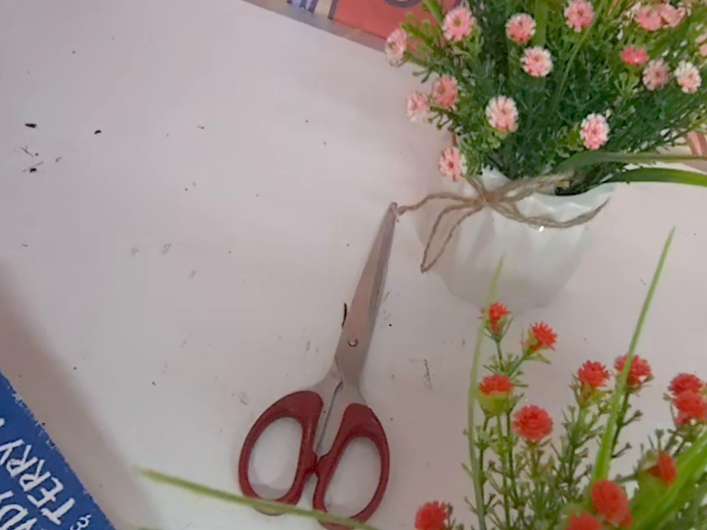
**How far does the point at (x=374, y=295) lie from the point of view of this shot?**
0.352m

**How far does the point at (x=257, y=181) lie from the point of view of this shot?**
0.388m

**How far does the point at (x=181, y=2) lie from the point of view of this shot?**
0.460m

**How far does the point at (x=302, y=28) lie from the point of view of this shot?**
0.465m

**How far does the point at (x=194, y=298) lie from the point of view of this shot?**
0.342m

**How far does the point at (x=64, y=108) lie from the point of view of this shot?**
0.400m

